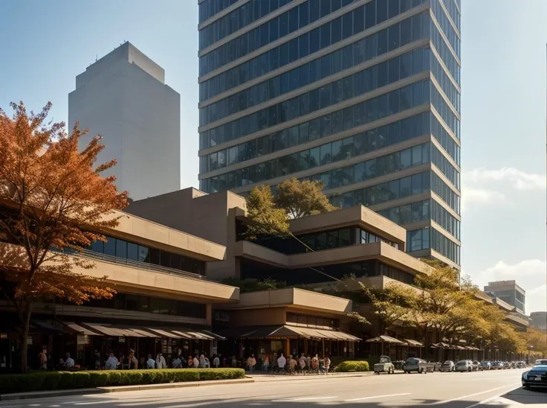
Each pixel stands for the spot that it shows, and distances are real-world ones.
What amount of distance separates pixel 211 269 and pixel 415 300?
21.9 meters

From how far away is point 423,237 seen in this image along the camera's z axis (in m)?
79.4

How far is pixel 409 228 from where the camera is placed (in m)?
79.8

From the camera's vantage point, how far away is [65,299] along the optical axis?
35.8m

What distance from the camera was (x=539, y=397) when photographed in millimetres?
24094

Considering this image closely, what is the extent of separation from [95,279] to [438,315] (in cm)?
4205

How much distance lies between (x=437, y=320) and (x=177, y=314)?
2899cm

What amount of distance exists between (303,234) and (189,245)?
2070cm

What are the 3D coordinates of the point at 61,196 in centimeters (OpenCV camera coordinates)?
(-985, -36, 2820)

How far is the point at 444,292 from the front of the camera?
64.4m

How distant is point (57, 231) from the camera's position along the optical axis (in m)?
28.4

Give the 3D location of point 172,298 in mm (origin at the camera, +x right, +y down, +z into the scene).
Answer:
(-7550, 7048, 45562)

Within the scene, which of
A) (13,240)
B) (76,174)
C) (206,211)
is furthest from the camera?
(206,211)

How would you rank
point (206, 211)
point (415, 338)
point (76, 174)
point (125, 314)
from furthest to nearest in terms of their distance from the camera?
point (415, 338) → point (206, 211) → point (125, 314) → point (76, 174)

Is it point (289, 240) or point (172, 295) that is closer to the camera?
point (172, 295)

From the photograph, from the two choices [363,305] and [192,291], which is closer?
[192,291]

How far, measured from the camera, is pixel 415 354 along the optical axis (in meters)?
77.0

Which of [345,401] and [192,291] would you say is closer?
[345,401]

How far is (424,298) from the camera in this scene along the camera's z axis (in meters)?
65.2

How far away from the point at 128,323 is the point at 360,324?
2784cm

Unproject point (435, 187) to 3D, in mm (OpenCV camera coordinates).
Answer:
(21211, -2097, 79750)

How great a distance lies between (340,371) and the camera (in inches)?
1945

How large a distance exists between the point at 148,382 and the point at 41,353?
7220mm
